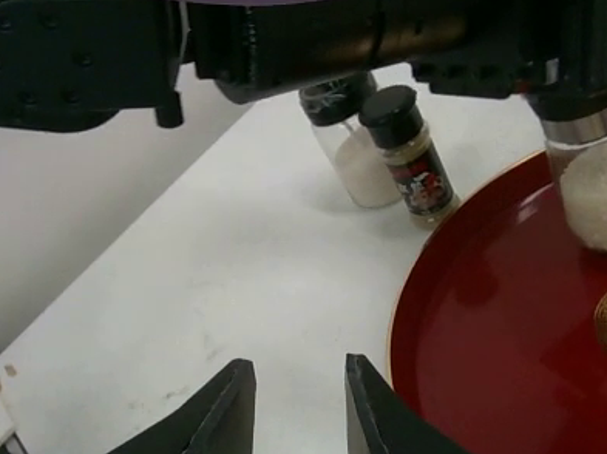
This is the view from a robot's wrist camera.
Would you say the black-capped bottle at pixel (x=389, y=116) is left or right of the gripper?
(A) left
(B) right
(B) right
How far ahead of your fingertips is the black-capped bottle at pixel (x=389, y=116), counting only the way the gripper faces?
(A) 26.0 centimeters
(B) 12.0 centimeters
(A) 26.0 centimeters
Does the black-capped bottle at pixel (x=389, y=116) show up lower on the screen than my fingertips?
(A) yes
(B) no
(B) no
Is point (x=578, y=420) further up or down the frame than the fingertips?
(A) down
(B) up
(A) down
